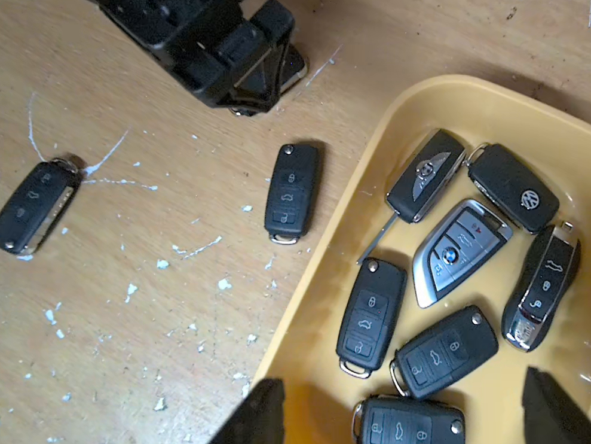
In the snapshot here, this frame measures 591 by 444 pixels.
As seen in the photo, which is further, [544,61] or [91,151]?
[91,151]

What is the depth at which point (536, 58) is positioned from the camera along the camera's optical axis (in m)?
0.281

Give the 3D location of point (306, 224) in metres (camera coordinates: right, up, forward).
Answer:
(0.012, -0.001, 0.309)

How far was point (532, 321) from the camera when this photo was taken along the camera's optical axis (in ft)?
0.781

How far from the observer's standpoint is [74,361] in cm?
33.9

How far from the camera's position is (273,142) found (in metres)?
0.330

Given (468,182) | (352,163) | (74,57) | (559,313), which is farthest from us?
(74,57)

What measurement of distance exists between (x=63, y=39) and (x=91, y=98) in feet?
0.224

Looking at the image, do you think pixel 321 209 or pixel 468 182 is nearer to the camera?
pixel 468 182

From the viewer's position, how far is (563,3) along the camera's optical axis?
0.927 feet

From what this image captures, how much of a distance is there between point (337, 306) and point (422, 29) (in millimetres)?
222

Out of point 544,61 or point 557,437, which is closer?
point 557,437

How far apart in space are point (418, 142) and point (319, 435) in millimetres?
195

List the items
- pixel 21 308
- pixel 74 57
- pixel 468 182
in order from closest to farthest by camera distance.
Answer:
pixel 468 182, pixel 21 308, pixel 74 57

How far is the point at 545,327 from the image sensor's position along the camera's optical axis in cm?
23.6

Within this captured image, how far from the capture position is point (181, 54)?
214 millimetres

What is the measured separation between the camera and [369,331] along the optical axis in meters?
0.267

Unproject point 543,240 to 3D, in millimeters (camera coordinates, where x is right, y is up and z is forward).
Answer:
(167, -13, 243)

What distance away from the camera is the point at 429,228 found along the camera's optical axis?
0.279 metres

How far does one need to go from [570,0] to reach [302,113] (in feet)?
0.813

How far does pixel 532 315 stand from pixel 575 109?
155 millimetres

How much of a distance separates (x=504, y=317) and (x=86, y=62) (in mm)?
396

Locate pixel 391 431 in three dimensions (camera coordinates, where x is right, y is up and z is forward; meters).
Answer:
(0.061, -0.118, 0.252)
